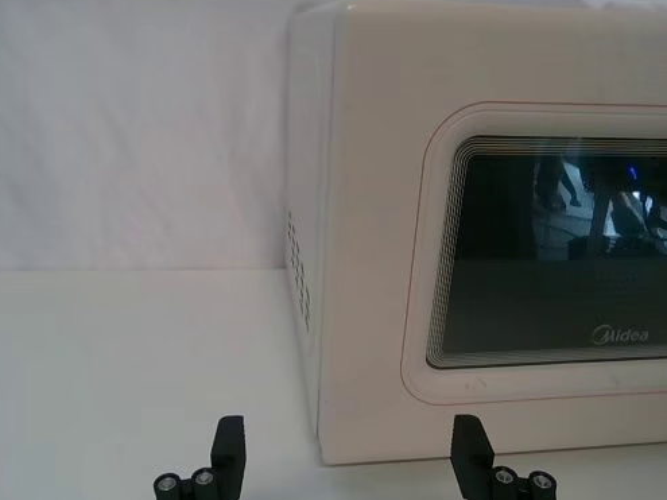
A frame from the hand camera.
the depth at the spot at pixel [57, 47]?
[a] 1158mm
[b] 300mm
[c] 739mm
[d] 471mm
[d]

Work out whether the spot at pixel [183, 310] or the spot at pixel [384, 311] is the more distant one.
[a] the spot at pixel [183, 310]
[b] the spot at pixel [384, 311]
[a]

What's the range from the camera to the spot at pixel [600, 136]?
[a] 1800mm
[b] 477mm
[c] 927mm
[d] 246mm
[d]

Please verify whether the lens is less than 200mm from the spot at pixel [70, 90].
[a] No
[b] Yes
[a]

